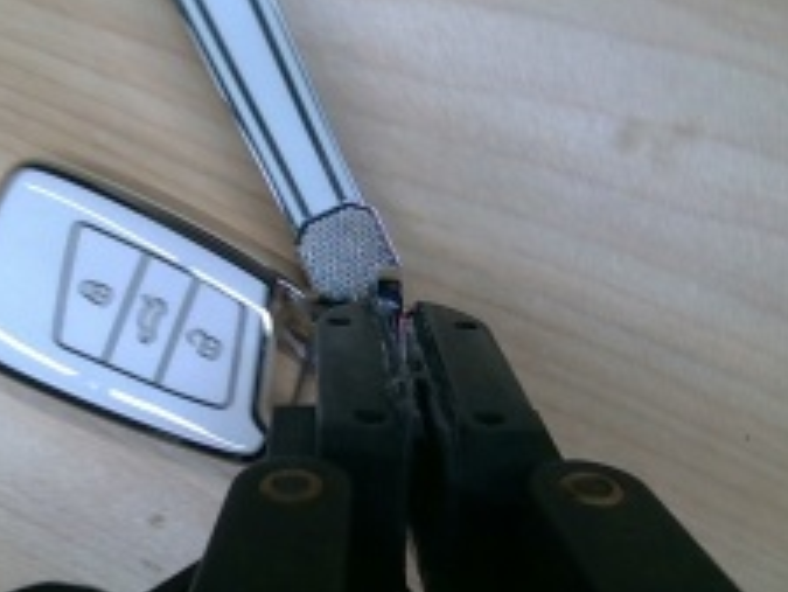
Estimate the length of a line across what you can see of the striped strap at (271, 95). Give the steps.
True span ≈ 1.4 cm
Edge pixels: (235, 114), (307, 78)
Span in pixels = √((307 − 235)² + (114 − 78)²) = 80 px
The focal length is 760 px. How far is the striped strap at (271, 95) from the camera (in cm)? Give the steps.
Distance from the camera = focal length × true span ÷ span in pixels = 760 × 1.4 ÷ 80 = 13.3 cm
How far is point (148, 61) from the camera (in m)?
0.154
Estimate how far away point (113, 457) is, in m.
0.154
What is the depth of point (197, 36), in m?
0.131
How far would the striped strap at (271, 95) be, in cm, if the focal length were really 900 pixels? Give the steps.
Distance from the camera = focal length × true span ÷ span in pixels = 900 × 1.4 ÷ 80 = 15.8 cm
